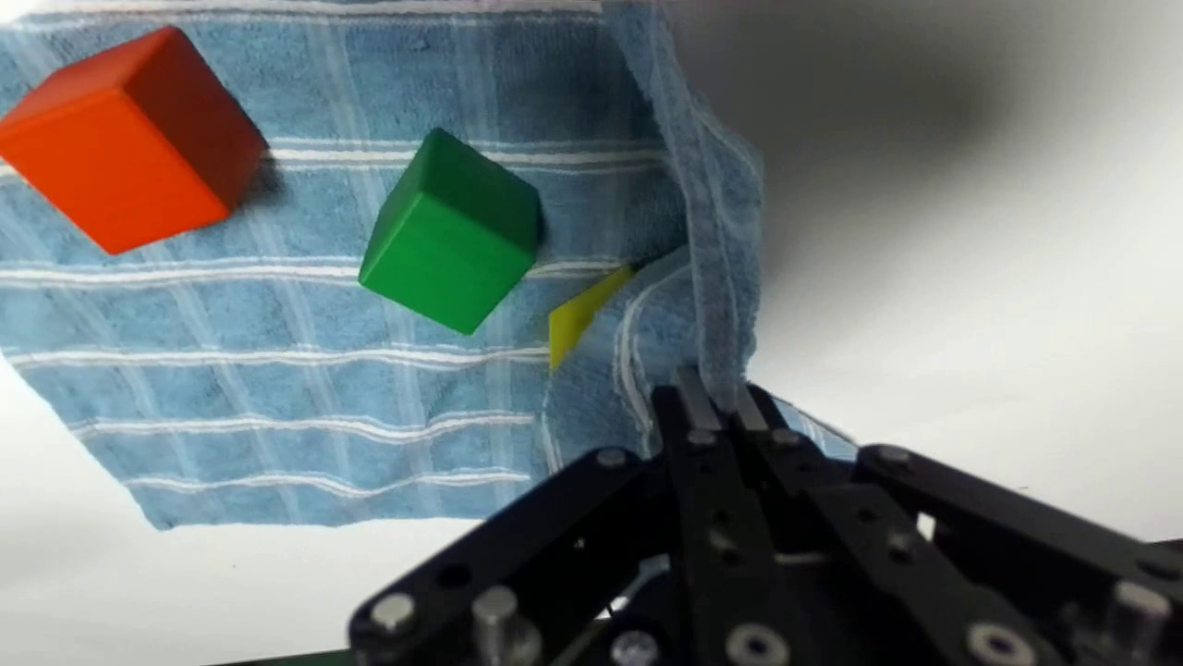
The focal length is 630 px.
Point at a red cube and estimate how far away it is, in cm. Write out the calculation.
Location: (140, 149)
Endpoints: (69, 65), (194, 229)
Span in the image = sqrt((194 - 69)^2 + (229 - 65)^2) = 206 px
Real span: about 6.6 cm
Distance from the camera = focal length * real span / span in the image = 630 * 6.6 / 206 = 20.2 cm
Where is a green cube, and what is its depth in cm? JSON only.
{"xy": [453, 232], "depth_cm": 22.5}
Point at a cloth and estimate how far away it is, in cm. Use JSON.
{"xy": [278, 393], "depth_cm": 35.6}
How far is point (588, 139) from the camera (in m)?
0.252
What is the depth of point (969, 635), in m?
0.071
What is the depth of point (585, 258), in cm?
29.1
